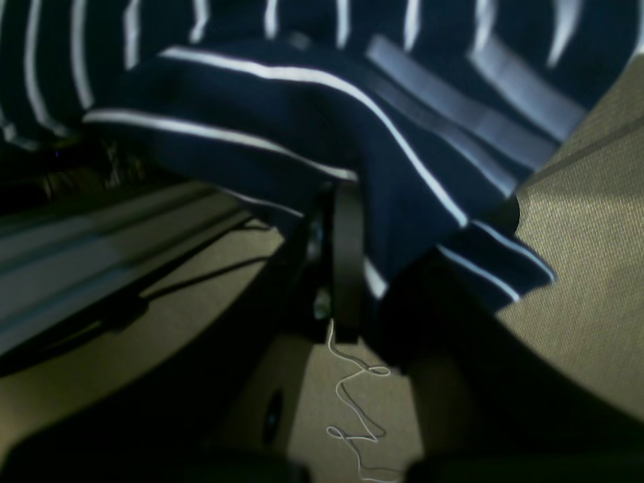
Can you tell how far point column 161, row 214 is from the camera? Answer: 31.3 centimetres.
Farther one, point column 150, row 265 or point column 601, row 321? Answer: Point column 601, row 321.
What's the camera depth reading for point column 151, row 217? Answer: 30.6 centimetres.
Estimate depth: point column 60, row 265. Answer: 24.3 centimetres.
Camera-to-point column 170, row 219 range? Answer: 32.0 centimetres.
